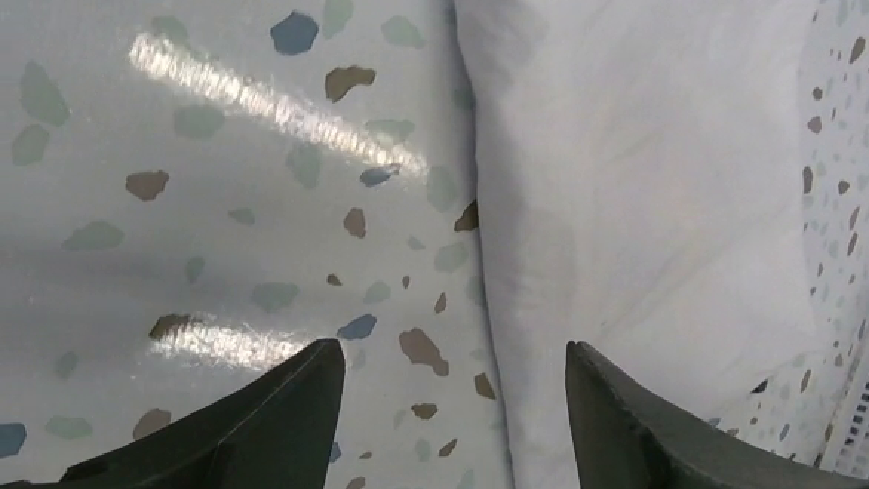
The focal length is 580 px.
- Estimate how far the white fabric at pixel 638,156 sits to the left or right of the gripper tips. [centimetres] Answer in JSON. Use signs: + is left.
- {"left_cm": -8.1}
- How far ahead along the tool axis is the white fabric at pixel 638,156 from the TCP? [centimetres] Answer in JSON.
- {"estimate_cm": 13.2}
